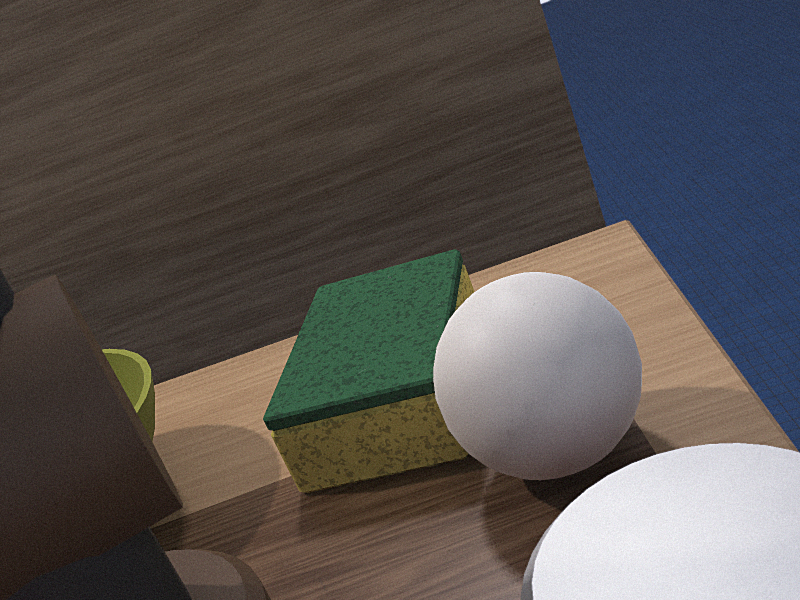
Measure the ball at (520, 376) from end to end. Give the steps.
Physical size ≈ 6.2 cm
Opposite edges: (433, 376), (641, 376)
Apparent size = 641 - 433 = 208 px
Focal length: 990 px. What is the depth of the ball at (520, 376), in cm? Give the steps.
Distance = focal length * physical size / apparent size = 990 * 6.2 / 208 = 29.5 cm
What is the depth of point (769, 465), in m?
0.233
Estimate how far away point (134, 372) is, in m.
0.406
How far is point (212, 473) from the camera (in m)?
0.393
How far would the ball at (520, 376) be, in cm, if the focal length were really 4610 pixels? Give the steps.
Distance = focal length * physical size / apparent size = 4610 * 6.2 / 208 = 137.4 cm
